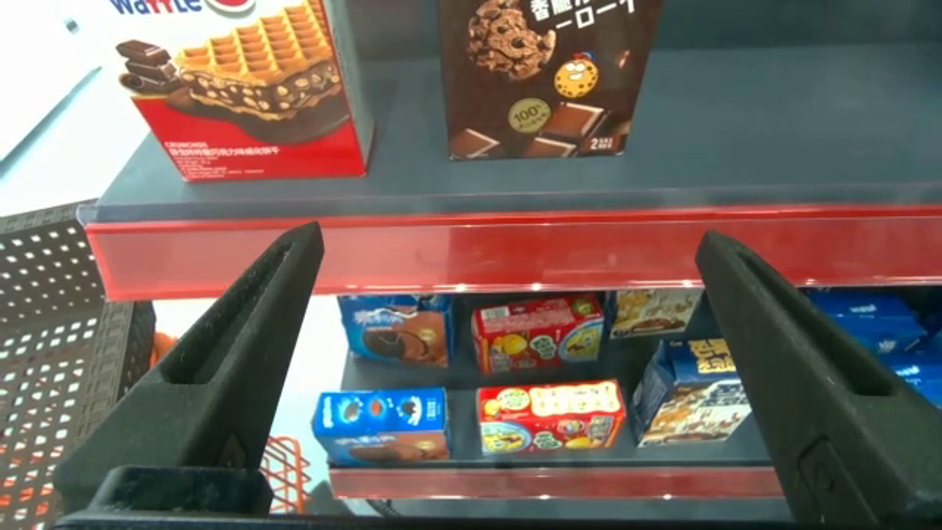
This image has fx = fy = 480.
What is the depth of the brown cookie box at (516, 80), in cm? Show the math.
Real size ~ 8.7 cm
Endpoints: (443, 80), (641, 80)
Size in the image = 641 - 443 = 198 px
Distance = focal length * real size / size in the image = 480 * 8.7 / 198 = 21.1 cm
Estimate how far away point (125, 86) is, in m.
0.204
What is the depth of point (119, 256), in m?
0.236
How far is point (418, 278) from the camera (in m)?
0.238
